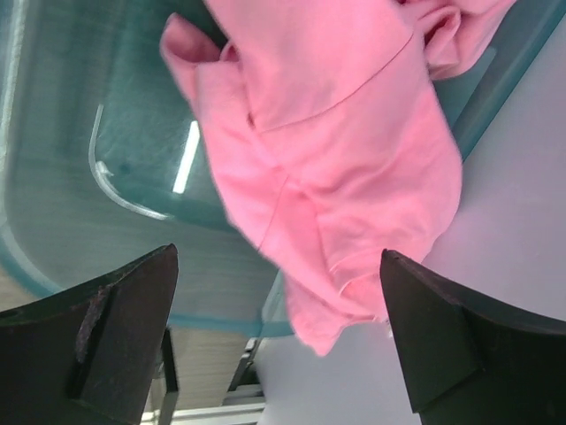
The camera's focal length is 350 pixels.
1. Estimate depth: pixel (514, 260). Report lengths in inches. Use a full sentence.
Pixel (514, 260) lies at roughly 8.0in from the camera.
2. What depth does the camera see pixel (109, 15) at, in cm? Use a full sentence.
From where the picture was taken, pixel (109, 15) is about 20.1cm away.
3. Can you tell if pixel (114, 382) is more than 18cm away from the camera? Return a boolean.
false
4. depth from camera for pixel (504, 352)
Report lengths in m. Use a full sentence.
Measured from the camera, pixel (504, 352) is 0.065m away.
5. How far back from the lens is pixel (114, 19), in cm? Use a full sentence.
The camera sees pixel (114, 19) at a depth of 20.2cm.
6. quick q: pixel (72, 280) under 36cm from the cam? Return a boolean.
true
